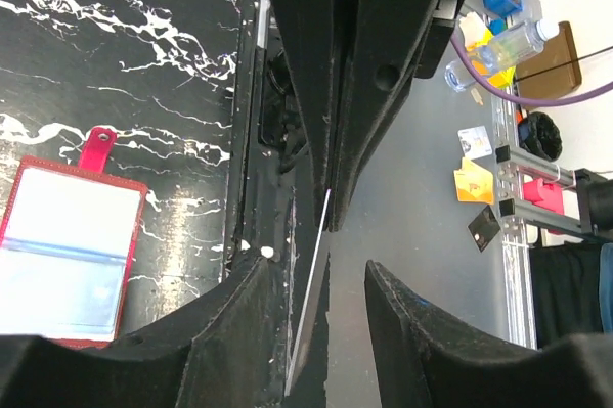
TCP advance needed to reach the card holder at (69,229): 13.5cm.
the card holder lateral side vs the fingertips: Left.
